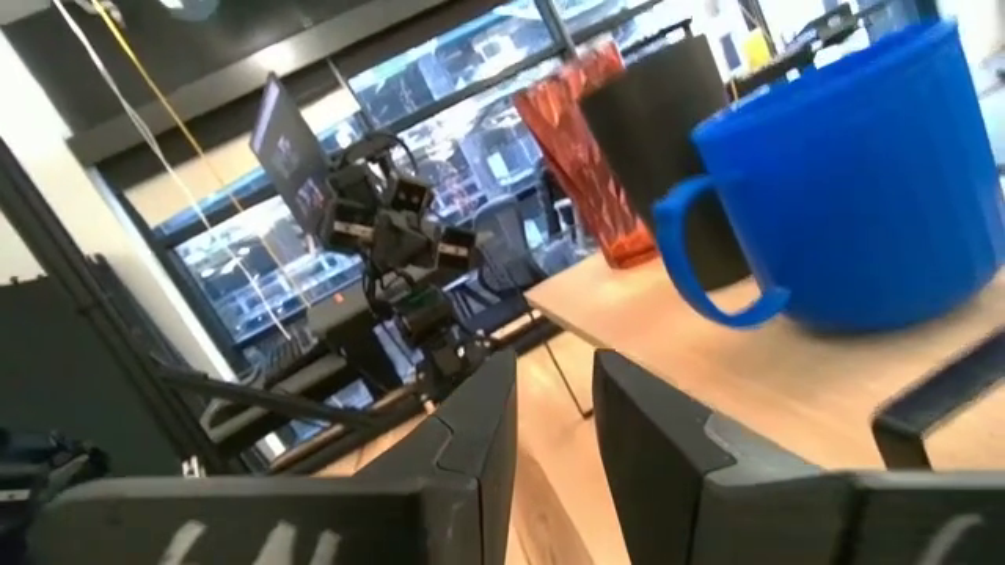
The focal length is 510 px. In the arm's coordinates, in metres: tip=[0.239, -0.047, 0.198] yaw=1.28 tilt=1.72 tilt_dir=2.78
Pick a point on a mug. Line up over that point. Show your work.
Mug: pixel (864, 187)
Spot straight below the gripper: below the image
Error right in the image ≈ 0.105 m
Error up in the image ≈ 0.057 m
Image right, in the arm's axes = (cos(yaw), sin(yaw)) = (cos(1.28), sin(1.28)) = (0.287, 0.958)
Image up, in the arm's axes = (-sin(yaw), cos(yaw)) = (-0.958, 0.287)
Move = error right × image right + error up × image up = 0.105 × (0.287, 0.958) + 0.057 × (-0.958, 0.287) = (-0.024, 0.117) m
New position = tip + move = (0.239, -0.047) + (-0.024, 0.117) = (0.215, 0.070) m
Distance to move = √((-0.024)² + 0.117²) = 0.119 m
Lined up to begin with (within 0.02 m)? 0.119 ≥ 0.02, so no
